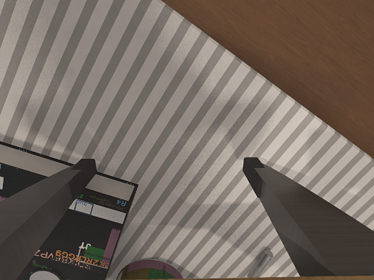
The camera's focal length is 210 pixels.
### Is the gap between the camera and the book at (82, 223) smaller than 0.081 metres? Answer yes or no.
No.

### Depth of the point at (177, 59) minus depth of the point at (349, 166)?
-0.028 metres.

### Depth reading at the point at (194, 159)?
0.166 metres.

